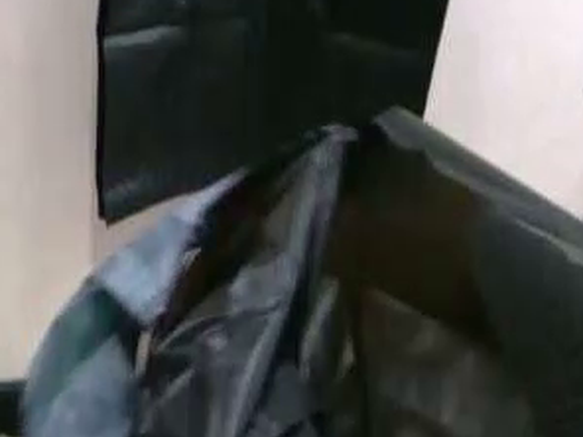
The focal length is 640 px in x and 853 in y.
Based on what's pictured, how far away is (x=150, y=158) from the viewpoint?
51.0cm

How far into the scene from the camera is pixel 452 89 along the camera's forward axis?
2.203 ft

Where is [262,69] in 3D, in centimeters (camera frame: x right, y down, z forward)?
(-2.5, -9.6, 55.5)

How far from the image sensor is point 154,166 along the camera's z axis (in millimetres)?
516

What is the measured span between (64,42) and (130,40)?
3.18 inches

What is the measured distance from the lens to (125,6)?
45.7 cm

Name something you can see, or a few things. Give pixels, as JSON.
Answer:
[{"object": "bag", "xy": [404, 416]}]

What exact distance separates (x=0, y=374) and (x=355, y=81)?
0.391m

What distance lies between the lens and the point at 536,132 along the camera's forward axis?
72.9 centimetres

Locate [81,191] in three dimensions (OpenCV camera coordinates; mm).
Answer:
(-188, -18, 555)

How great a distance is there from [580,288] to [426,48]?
479 millimetres

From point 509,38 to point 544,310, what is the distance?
61.1 centimetres

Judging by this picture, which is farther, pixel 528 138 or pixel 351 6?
pixel 528 138

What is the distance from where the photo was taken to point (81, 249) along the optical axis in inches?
22.55

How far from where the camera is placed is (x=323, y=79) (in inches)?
22.46

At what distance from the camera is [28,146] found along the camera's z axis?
1.716 ft
